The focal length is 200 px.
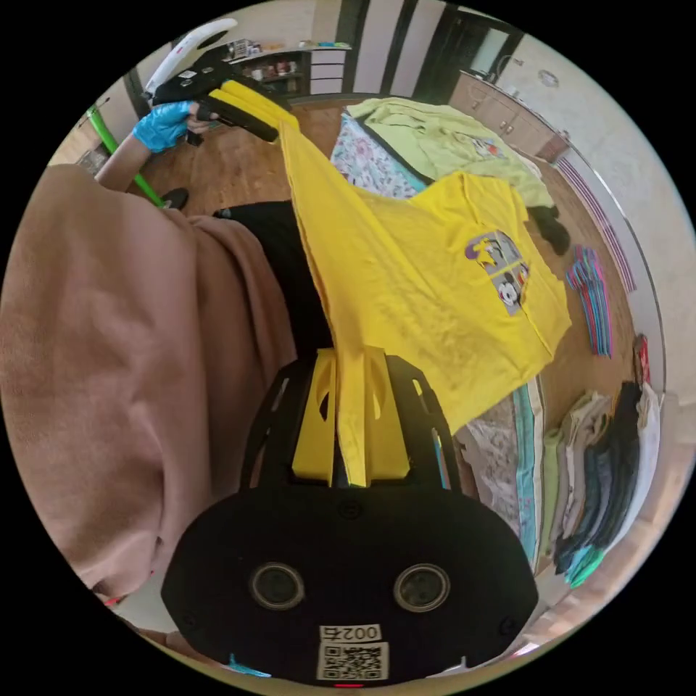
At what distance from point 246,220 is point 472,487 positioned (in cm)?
170.3

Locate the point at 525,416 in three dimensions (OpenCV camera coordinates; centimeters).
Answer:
(54.6, 20.4, 47.2)

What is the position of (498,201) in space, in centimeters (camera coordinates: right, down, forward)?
(49.9, -50.4, 45.9)

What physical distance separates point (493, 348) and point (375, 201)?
445 mm

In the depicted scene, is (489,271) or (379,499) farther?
(489,271)

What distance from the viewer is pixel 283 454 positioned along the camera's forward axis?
62 millimetres

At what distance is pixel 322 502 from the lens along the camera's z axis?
1.79 inches

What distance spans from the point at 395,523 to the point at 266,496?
36mm

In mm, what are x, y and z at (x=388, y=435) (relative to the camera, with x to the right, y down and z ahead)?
(14, 31, 70)

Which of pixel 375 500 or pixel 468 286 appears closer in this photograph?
pixel 375 500

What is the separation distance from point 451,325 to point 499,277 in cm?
25.6

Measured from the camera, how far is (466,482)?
1.046 metres

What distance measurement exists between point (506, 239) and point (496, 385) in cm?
45.6

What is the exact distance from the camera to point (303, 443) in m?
0.067

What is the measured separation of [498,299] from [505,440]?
1.683 feet

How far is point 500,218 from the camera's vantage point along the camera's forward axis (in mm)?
465

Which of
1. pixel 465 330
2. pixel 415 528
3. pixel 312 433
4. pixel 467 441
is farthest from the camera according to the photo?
pixel 467 441

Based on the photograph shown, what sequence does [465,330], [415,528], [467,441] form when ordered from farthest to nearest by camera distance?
[467,441] → [465,330] → [415,528]

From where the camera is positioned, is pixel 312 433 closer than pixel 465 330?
Yes

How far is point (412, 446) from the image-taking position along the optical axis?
0.066m

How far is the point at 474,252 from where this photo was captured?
0.463m

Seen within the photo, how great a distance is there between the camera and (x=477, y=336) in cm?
41.9

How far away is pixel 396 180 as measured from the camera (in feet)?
1.951
